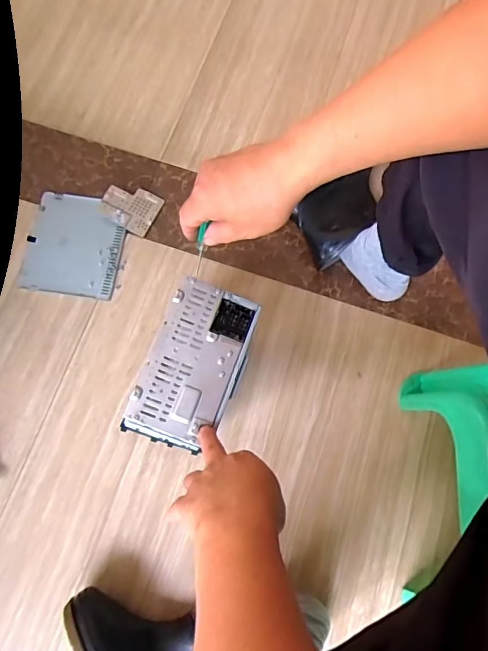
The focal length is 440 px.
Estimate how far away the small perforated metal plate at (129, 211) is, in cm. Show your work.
Edges: (105, 192), (154, 220)
Real span ≈ 9.6 cm
Span in pixels = √((154 - 105)² + (220 - 192)²) = 56 px
Distance from the camera = focal length · real span / span in pixels = 440 · 9.6 / 56 = 75.4 cm
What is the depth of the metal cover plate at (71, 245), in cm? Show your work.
Edges: (86, 196), (63, 293)
Real span ≈ 16.6 cm
Span in pixels = √((86 - 63)² + (293 - 196)²) = 100 px
Distance from the camera = focal length · real span / span in pixels = 440 · 16.6 / 100 = 73.0 cm
